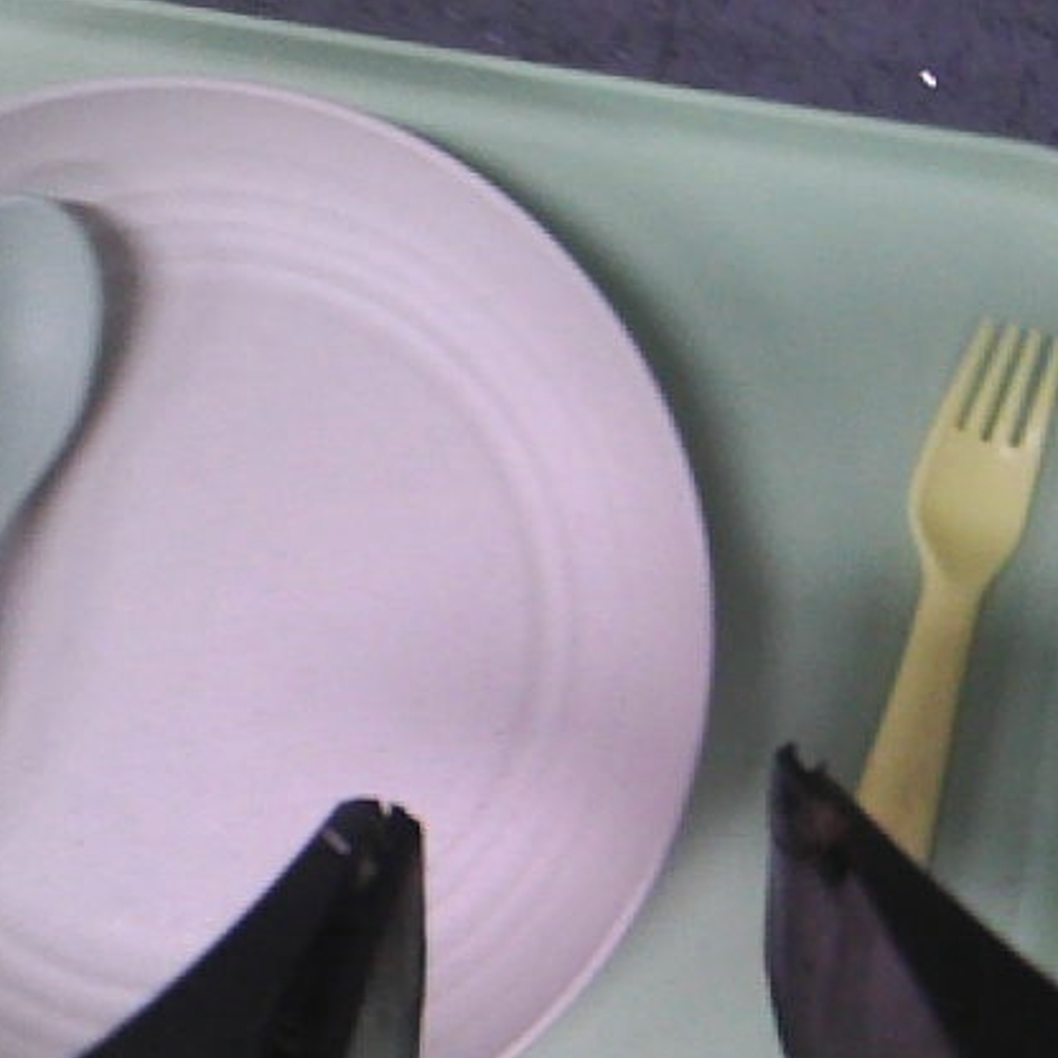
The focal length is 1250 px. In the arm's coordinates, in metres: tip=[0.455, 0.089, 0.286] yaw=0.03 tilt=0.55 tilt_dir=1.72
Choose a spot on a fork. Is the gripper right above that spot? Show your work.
Fork: pixel (975, 474)
Where the gripper would land: (642, 823)
Gap right in the image ≈ 0.076 m
Gap up in the image ≈ 0.074 m
Image right, in the arm's axes = (cos(yaw), sin(yaw)) = (cos(0.03), sin(0.03)) = (1.000, 0.030)
Image up, in the arm's axes = (-sin(yaw), cos(yaw)) = (-0.030, 1.000)
Move = gap right × image right + gap up × image up = 0.076 × (1.000, 0.030) + 0.074 × (-0.030, 1.000) = (0.074, 0.076) m
Target = tip + move = (0.455, 0.089) + (0.074, 0.076) = (0.529, 0.165) m
Length of the move = √(0.074² + 0.076²) = 0.106 m
Lined up (within 0.02 m)? 0.106 ≥ 0.02, so no
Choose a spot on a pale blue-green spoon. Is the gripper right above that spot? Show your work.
Pale blue-green spoon: pixel (26, 288)
Where the gripper would land: (642, 823)
Gap right in the image ≈ -0.134 m
Gap up in the image ≈ 0.121 m
Image right, in the arm's axes = (cos(yaw), sin(yaw)) = (cos(0.03), sin(0.03)) = (1.000, 0.030)
Image up, in the arm's axes = (-sin(yaw), cos(yaw)) = (-0.030, 1.000)
Move = gap right × image right + gap up × image up = -0.134 × (1.000, 0.030) + 0.121 × (-0.030, 1.000) = (-0.138, 0.117) m
Target = tip + move = (0.455, 0.089) + (-0.138, 0.117) = (0.317, 0.206) m
Length of the move = √((-0.138)² + 0.117²) = 0.181 m
Lined up (within 0.02 m)? 0.181 ≥ 0.02, so no
